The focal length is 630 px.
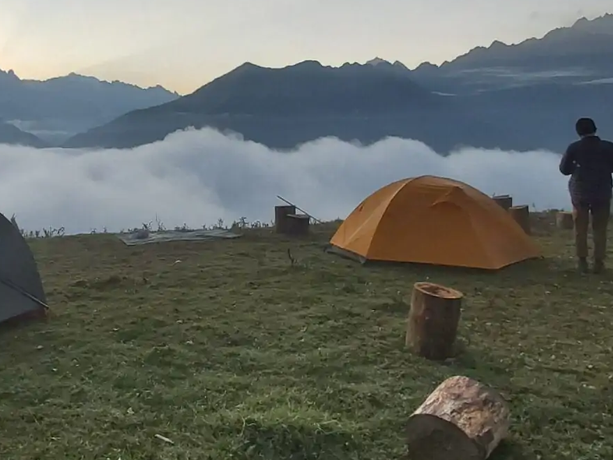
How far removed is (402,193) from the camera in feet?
35.4

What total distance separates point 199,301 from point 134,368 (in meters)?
2.39

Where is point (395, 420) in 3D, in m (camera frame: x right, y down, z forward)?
(0.61, 1.44, 5.35)

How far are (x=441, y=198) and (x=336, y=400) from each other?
18.4 feet

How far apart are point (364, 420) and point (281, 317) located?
2681 mm

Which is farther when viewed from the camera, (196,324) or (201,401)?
(196,324)

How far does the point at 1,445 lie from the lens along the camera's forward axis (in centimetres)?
454

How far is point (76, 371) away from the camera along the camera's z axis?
5966 mm

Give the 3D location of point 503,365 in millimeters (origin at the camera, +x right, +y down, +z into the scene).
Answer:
(1742, 1227, 6681)

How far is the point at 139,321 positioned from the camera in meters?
7.47

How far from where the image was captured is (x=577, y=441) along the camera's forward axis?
5303mm

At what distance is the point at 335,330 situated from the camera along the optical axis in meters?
7.45

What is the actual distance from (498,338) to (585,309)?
1.81 metres

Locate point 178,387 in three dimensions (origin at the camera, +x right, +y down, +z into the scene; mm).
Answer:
(-1186, 1390, 5686)

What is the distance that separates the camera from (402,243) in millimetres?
10636

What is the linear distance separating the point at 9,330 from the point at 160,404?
2.69m

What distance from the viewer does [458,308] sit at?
265 inches

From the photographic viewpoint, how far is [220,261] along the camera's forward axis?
35.6 ft

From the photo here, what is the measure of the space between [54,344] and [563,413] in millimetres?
4774

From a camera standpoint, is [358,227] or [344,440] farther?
[358,227]

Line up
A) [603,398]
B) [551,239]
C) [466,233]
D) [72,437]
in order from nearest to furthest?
[72,437]
[603,398]
[466,233]
[551,239]

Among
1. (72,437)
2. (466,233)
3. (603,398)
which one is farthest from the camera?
(466,233)

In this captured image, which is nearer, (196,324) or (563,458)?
(563,458)
